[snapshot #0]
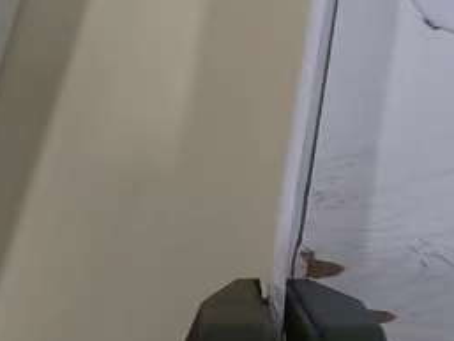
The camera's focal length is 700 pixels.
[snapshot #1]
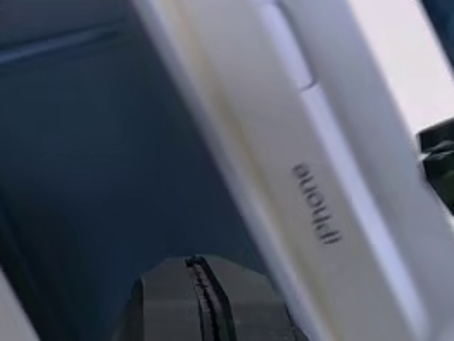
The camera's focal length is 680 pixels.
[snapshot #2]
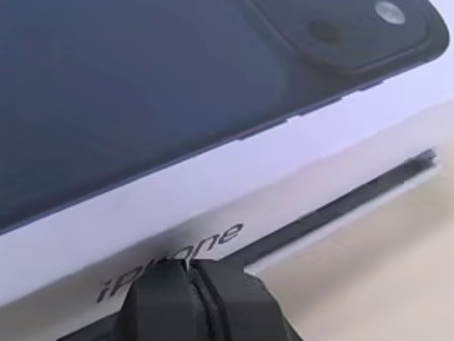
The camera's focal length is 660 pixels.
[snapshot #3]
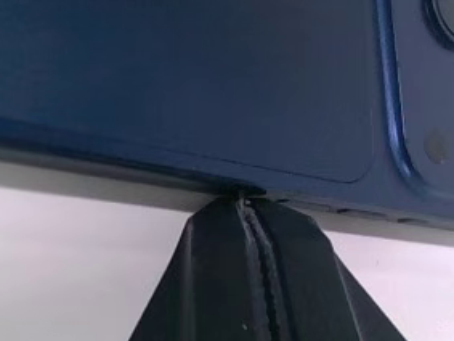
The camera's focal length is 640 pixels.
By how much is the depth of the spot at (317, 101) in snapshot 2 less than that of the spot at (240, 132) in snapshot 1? 0.119 m
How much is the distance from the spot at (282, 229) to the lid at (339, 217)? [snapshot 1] 0.019 m
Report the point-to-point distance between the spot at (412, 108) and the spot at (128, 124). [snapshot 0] 0.051 m
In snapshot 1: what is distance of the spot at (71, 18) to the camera 0.148 m
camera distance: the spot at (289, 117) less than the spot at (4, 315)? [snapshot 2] No
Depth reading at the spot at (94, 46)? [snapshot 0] 0.136 m
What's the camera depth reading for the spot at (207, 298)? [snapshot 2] 0.080 m
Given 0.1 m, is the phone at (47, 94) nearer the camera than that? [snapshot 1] No
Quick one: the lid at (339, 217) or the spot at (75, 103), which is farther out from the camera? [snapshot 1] The lid at (339, 217)
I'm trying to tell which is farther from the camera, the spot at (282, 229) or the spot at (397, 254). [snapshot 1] The spot at (397, 254)
